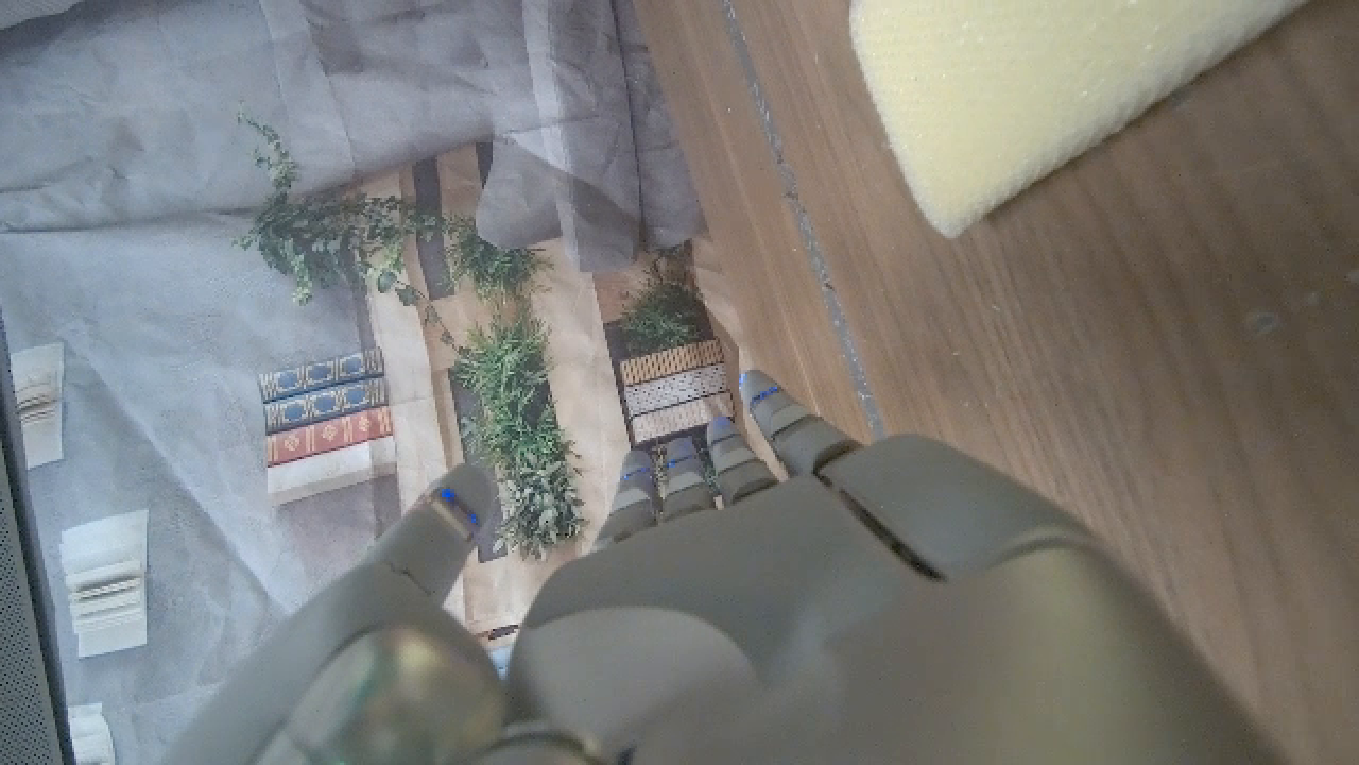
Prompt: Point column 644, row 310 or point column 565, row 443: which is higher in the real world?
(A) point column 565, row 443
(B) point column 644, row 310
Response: (A)

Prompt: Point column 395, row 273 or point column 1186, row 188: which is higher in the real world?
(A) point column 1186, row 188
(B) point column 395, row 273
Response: (B)

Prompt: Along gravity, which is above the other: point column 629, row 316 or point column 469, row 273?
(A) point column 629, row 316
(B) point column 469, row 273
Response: (B)

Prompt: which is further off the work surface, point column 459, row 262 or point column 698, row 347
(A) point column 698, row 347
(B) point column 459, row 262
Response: (B)

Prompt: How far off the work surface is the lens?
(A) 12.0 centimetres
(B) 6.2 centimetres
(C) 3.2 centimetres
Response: (A)

